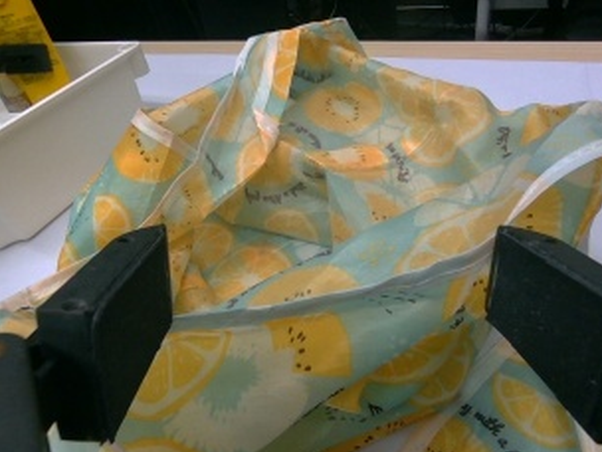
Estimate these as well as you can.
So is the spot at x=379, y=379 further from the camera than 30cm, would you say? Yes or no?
No
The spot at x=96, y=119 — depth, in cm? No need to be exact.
33cm
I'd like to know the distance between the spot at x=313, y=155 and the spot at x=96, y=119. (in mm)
218mm
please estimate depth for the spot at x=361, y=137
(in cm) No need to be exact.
24cm
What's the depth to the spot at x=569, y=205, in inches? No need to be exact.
6in
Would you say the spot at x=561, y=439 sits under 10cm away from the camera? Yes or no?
No
